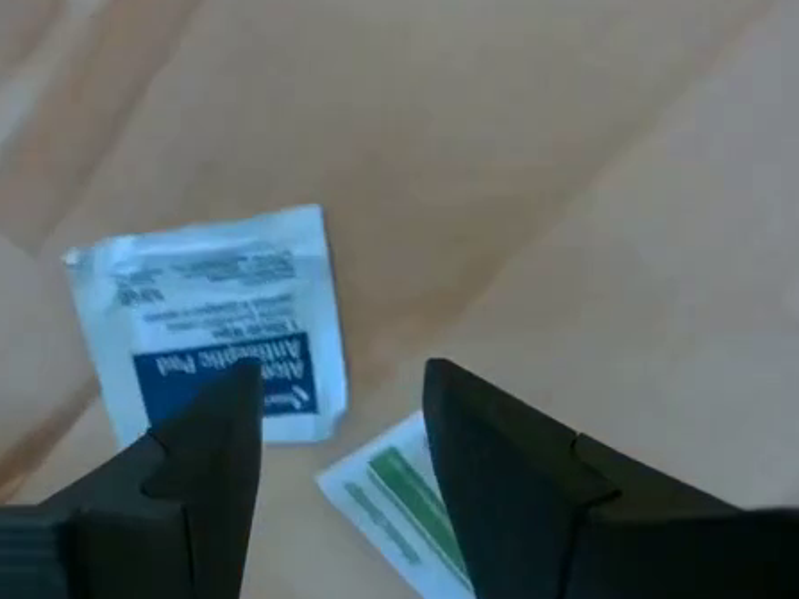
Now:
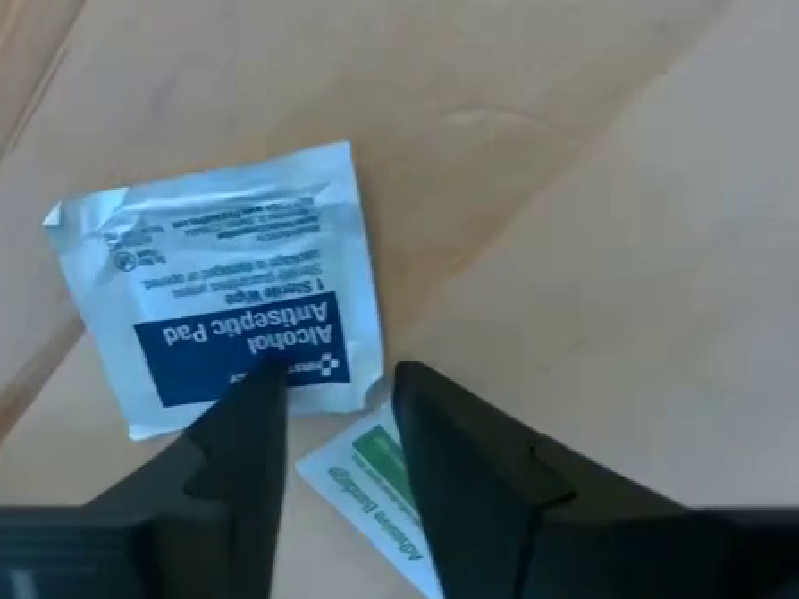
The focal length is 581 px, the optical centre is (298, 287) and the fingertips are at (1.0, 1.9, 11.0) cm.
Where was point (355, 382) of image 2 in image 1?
[323, 414]
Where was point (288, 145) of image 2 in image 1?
[273, 206]
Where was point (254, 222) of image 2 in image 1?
[241, 269]
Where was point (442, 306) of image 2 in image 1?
[406, 351]
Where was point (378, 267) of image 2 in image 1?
[342, 313]
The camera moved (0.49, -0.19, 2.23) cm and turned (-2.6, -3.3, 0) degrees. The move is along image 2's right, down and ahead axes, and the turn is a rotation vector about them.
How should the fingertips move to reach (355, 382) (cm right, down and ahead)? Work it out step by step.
In image 1: (323, 414)
Lens distortion: small
Without the rotation = (323, 414) rotated by (2.6, 3.3, 0) degrees = (356, 387)
Parallax in y = 387 - 382 = 5 px, too small to triangulate
Depth ~ 10.8 cm
Right of the camera = (x - centre x) * depth / focal length = (355 - 298) * 10.8 / 581 = 1.1 cm
Down from the camera = (y - centre y) * depth / focal length = (382 - 287) * 10.8 / 581 = 1.8 cm
From the fingertips = (right, down, depth) - fingertips = (1.1, 1.8, 10.8) - (1.0, 1.9, 11.0) = (0.1, -0.1, -0.2) cm
If I closed now, would that point be between the fingertips? yes
